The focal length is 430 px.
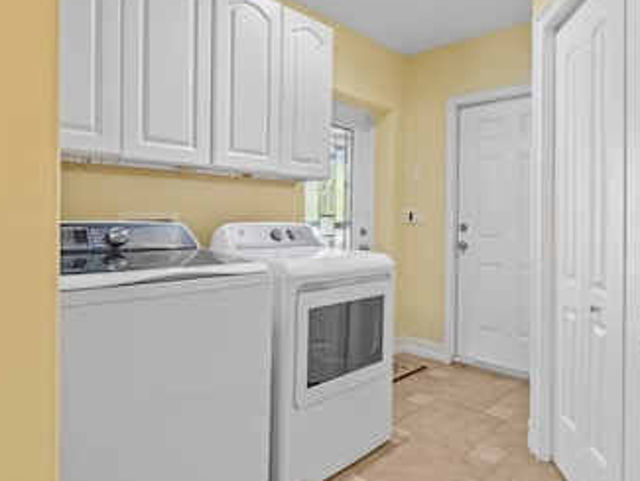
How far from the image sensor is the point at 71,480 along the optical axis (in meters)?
1.33

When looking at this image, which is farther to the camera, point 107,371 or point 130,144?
point 130,144

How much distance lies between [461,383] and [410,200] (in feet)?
4.75

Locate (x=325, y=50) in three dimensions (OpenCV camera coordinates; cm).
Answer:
(7, -110, 240)

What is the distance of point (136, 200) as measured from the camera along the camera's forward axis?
7.12 ft

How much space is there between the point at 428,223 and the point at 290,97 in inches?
65.0

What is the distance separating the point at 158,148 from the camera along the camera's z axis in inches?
72.9

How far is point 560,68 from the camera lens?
176 cm

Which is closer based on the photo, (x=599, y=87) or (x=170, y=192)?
(x=599, y=87)

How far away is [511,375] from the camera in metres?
2.99

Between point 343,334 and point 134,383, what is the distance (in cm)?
88

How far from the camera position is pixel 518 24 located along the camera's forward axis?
8.87 feet

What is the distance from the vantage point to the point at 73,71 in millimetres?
1616

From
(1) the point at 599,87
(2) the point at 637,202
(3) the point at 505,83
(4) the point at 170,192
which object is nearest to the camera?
(2) the point at 637,202

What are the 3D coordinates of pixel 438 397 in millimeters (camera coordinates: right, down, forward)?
(789, 979, 2699)

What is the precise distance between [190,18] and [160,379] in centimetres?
144

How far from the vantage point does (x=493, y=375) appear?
3.03 meters

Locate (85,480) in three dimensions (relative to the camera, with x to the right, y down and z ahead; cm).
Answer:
(-61, 64, 135)

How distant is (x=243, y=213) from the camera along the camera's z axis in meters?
2.58

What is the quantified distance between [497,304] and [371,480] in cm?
169

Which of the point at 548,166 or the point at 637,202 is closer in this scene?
the point at 637,202

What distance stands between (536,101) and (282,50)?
131 cm

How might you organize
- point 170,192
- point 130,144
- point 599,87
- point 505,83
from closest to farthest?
point 599,87 < point 130,144 < point 170,192 < point 505,83
